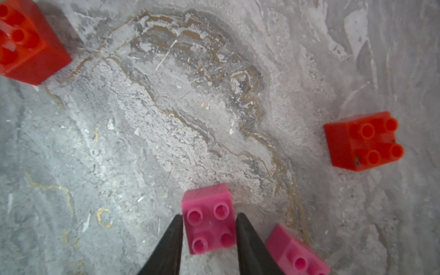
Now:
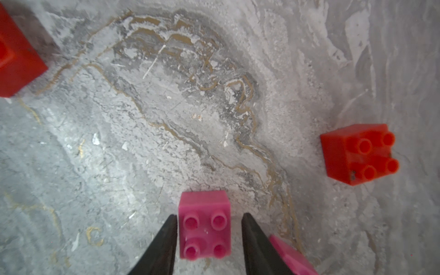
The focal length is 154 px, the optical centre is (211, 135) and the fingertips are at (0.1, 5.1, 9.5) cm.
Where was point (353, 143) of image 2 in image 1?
[355, 129]
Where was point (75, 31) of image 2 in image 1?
[98, 28]
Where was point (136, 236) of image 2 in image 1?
[144, 219]
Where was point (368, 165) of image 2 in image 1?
[372, 150]
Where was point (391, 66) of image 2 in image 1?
[392, 60]
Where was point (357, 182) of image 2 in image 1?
[362, 168]
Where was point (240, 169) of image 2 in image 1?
[245, 156]
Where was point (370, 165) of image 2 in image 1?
[374, 150]
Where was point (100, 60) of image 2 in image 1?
[118, 53]
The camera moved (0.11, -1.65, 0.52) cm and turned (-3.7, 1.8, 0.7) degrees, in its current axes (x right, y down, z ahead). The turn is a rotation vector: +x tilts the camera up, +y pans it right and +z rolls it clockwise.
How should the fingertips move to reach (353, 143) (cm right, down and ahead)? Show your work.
In image 1: (355, 129)
Lens distortion: small
Without the rotation = (355, 129) rotated by (3.7, -1.8, -0.7) degrees = (347, 118)
Disparity in y = 118 − 143 = -25 px
Pixels from centre = 118 − 135 = -17 px
Depth = (focal length × move down − pixels from centre × move ahead) ÷ disparity = (154 × (-1.65) − (-17) × 0.52) ÷ (-25) = (-254.1 − (-8.84)) ÷ (-25) = -245.26 ÷ (-25) = 9.8 cm
Right of the camera = (x − centre x) × depth ÷ focal length = (353 − 211) × 9.8 ÷ 154 = 9.0 cm
Down from the camera = (y − centre y) × depth ÷ focal length = (143 − 135) × 9.8 ÷ 154 = 0.5 cm
From the fingertips = (right, down, depth) − fingertips = (9.0, 0.5, 9.8) − (0.1, 5.1, 9.5) = (8.9, -4.6, 0.3) cm
Would closing now pinch that exact spot? no
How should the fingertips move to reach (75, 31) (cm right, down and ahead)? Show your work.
In image 1: (98, 28)
Lens distortion: small
Without the rotation = (98, 28) rotated by (3.7, -1.8, -0.7) degrees = (83, 11)
Disparity in y = 11 − 31 = -20 px
Pixels from centre = 11 − 135 = -124 px
Depth = (focal length × move down − pixels from centre × move ahead) ÷ disparity = (154 × (-1.65) − (-124) × 0.52) ÷ (-20) = (-254.1 − (-64.48)) ÷ (-20) = -189.62 ÷ (-20) = 9.5 cm
Right of the camera ≈ -8.4 cm
Down from the camera ≈ -6.0 cm
From the fingertips = (right, down, depth) − fingertips = (-8.4, -6.0, 9.5) − (0.1, 5.1, 9.5) = (-8.5, -11.1, 0.0) cm
Would closing now pinch that exact spot? no
